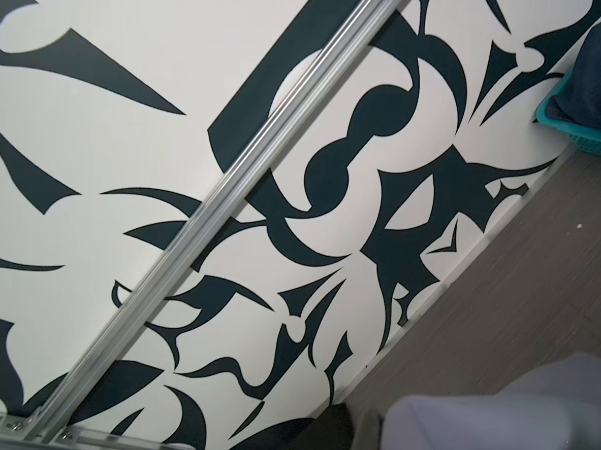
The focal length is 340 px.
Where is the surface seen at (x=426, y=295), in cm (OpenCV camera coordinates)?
(25.5, 13.2, 64.5)

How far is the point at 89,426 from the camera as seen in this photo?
623 millimetres

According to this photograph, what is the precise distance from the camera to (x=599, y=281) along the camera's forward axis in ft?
1.288

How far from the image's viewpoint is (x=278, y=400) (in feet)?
2.245

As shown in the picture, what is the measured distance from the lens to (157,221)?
504mm

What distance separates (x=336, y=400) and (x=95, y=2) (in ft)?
2.266

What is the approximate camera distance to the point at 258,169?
0.466 meters

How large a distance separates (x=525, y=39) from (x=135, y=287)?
2.212ft

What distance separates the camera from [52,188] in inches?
18.43

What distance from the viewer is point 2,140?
1.448 ft

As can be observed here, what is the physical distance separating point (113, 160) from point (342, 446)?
52.1cm

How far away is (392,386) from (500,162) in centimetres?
43.0

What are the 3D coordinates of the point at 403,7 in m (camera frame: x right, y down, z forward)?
(0.138, -0.270, 0.442)

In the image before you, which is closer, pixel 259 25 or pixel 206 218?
pixel 259 25

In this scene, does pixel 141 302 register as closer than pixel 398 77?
No

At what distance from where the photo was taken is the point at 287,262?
0.568m

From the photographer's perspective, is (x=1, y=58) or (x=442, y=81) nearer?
(x=1, y=58)
